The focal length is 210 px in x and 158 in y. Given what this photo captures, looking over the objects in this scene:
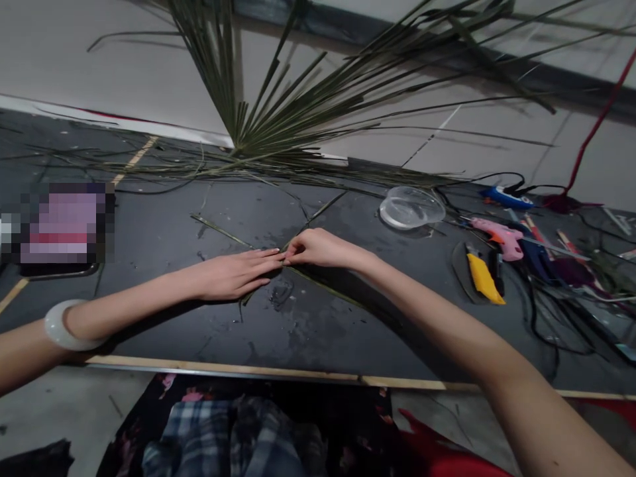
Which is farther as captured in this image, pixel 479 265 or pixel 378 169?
pixel 378 169

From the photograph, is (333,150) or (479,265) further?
(333,150)

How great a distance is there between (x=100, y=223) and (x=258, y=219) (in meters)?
0.253

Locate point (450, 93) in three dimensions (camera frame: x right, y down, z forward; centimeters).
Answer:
(24.0, -36.1, 46.5)

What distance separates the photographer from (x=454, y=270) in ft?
1.492

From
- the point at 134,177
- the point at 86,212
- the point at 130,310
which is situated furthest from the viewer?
the point at 134,177

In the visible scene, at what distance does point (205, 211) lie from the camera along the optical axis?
337 millimetres

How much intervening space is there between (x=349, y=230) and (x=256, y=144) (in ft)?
1.001

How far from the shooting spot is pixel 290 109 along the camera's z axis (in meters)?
0.390

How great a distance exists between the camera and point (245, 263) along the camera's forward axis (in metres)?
0.269

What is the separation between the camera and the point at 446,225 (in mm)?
538

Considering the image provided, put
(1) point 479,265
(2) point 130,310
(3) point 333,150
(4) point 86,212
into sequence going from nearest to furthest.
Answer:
1. (2) point 130,310
2. (4) point 86,212
3. (1) point 479,265
4. (3) point 333,150

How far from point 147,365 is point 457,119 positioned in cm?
76.0

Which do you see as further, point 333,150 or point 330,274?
point 333,150

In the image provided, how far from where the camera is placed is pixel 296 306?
293mm

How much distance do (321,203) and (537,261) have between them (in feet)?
1.604

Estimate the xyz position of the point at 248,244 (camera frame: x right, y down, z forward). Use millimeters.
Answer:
(-114, 12, 327)

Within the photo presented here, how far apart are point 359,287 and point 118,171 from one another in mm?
508

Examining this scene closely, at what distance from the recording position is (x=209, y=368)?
0.217m

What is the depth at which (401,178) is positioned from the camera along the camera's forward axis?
1.902ft

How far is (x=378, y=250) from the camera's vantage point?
414 millimetres

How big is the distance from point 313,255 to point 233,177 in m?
0.285

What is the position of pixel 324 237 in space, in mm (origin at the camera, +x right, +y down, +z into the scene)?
(7, -2, 282)
